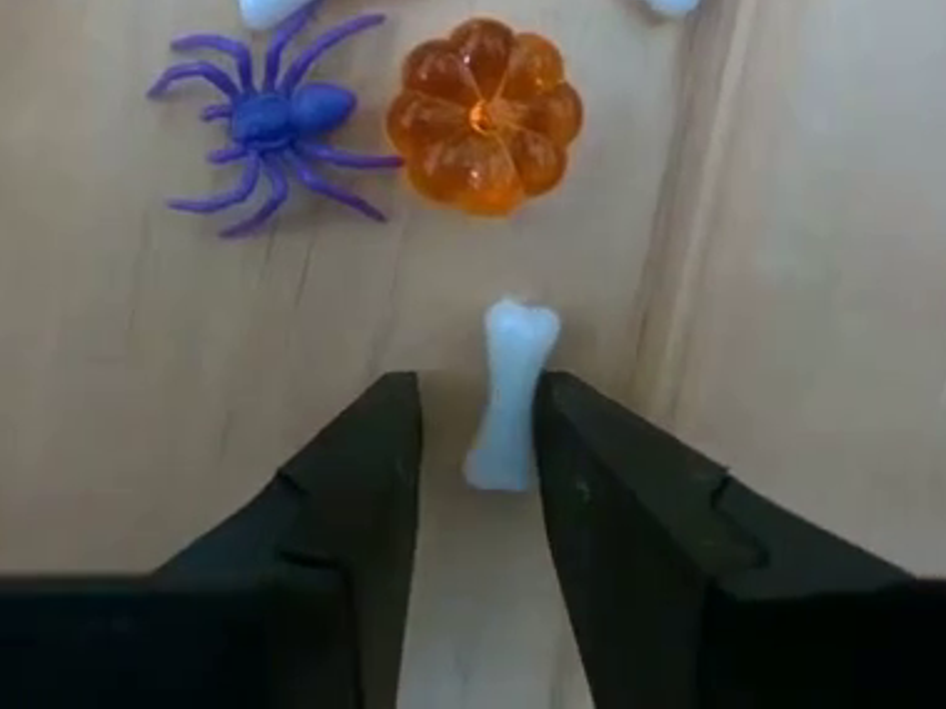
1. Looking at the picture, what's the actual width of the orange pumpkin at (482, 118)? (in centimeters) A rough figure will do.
The orange pumpkin at (482, 118): about 2 cm.
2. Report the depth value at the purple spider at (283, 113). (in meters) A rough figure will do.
Estimated at 0.10 m.
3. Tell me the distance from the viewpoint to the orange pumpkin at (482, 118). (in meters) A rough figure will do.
Estimated at 0.10 m.
